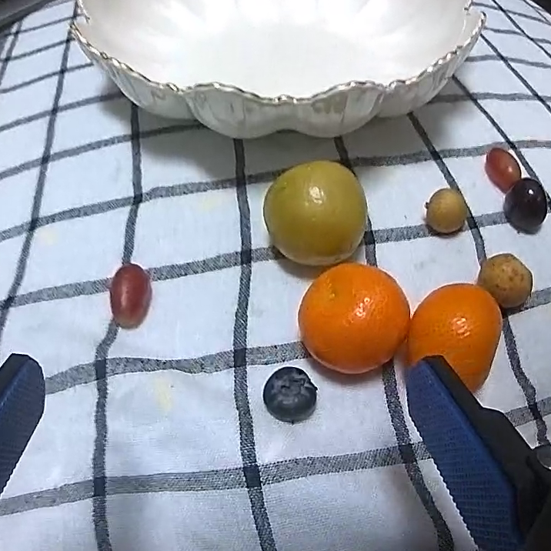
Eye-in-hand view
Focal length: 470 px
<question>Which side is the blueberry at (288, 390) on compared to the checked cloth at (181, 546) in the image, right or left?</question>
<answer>right</answer>
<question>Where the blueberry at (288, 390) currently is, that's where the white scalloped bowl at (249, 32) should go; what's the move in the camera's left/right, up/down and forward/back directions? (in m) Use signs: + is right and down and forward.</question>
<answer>+0.005, +0.224, -0.189</answer>
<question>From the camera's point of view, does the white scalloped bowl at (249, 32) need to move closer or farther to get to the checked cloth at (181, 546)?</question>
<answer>closer</answer>
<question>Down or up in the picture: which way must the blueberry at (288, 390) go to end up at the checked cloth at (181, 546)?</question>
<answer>down</answer>
